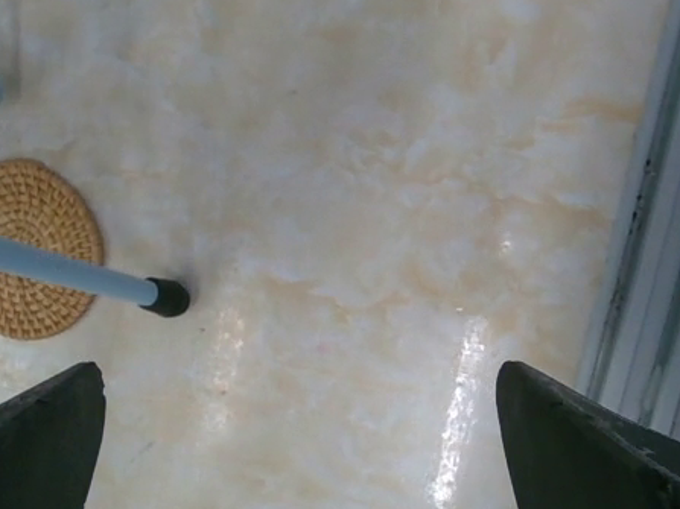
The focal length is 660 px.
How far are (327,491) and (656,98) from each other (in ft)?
0.84

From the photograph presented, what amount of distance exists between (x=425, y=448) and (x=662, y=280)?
14.4cm

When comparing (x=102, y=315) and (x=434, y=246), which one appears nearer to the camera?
(x=434, y=246)

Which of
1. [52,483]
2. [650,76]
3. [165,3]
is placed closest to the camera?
[52,483]

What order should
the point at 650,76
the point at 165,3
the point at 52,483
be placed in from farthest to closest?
the point at 165,3 → the point at 650,76 → the point at 52,483

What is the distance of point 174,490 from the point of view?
365 mm

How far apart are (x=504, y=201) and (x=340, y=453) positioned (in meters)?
0.16

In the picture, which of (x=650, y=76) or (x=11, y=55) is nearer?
(x=650, y=76)

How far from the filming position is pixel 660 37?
1.025ft

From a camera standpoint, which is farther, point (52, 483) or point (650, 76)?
point (650, 76)

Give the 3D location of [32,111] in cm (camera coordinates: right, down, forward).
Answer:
(-16.8, -7.8, 35.7)

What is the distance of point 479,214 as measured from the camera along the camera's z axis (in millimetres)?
330

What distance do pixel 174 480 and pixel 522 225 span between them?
0.774ft

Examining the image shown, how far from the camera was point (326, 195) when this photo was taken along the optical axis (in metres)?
0.34

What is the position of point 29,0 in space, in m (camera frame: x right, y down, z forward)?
(-0.167, -0.136, 0.352)

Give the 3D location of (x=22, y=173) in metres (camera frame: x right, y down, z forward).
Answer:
(-0.175, -0.044, 0.357)

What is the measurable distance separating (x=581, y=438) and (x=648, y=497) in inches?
0.79

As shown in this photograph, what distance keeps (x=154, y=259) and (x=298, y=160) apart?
0.10 meters

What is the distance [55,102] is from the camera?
1.164 ft

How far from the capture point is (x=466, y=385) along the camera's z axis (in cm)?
33.8

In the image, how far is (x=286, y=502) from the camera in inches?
14.03

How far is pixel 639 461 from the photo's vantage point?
0.09 metres

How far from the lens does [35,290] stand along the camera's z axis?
36.1cm
